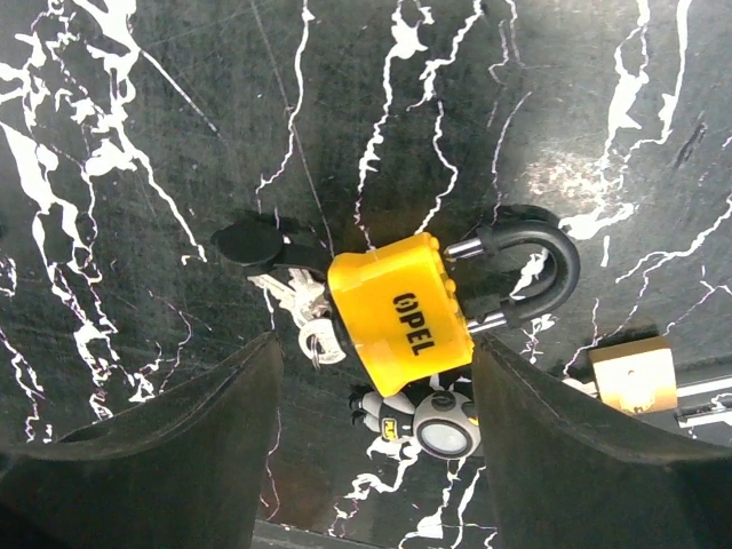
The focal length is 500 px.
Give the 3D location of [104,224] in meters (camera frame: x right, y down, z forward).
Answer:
(-0.098, -0.019, 0.188)

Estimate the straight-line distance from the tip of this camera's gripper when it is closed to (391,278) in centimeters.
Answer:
2.1

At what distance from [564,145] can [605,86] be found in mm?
19

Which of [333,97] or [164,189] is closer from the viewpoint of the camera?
[333,97]

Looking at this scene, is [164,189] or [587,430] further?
[164,189]

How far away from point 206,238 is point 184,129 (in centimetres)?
3.9

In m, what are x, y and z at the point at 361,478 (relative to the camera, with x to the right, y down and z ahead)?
(-0.002, 0.099, 0.238)

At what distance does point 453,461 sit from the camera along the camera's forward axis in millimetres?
223

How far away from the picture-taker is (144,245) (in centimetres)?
19.0

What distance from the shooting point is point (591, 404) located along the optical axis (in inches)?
3.55

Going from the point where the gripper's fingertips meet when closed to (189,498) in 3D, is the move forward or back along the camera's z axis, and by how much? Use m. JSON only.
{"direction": "back", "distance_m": 0.071}

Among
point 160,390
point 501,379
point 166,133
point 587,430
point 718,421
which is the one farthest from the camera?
point 160,390

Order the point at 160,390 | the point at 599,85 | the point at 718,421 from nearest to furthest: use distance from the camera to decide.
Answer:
the point at 599,85, the point at 718,421, the point at 160,390

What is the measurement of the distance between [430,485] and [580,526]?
179 mm

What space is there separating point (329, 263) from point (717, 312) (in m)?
0.137

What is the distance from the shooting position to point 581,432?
0.245 ft

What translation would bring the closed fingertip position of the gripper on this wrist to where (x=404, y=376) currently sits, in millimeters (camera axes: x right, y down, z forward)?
(16, 15, 15)

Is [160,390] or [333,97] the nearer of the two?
[333,97]

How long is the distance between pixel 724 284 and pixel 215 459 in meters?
0.167

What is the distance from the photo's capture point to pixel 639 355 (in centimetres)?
17.0

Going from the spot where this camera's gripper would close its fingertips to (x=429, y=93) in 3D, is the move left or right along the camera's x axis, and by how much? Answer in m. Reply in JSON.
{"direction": "right", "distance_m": 0.022}

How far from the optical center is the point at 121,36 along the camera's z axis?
153 millimetres

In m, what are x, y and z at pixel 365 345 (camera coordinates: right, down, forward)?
(0.000, 0.023, 0.160)

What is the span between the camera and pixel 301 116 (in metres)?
0.157

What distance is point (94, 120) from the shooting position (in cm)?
16.8

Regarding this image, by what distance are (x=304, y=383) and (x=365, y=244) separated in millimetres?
73

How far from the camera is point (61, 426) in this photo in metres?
0.252
